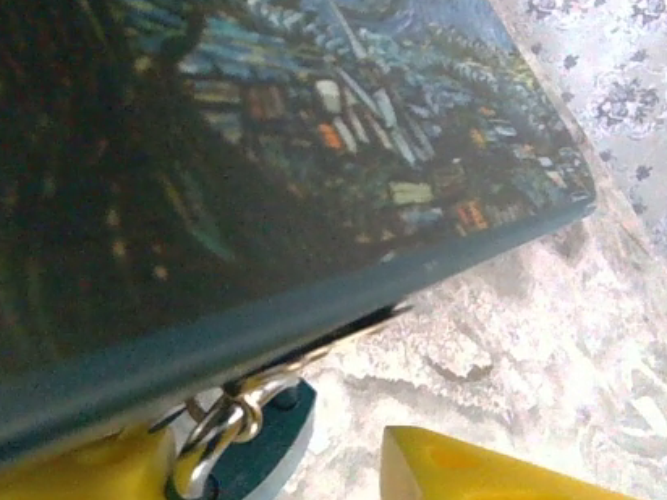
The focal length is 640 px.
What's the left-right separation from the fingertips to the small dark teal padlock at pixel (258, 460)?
Left: 3 mm.
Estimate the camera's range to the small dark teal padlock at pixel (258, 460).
88 mm.
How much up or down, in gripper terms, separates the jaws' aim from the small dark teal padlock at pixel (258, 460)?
Up: 4 mm.
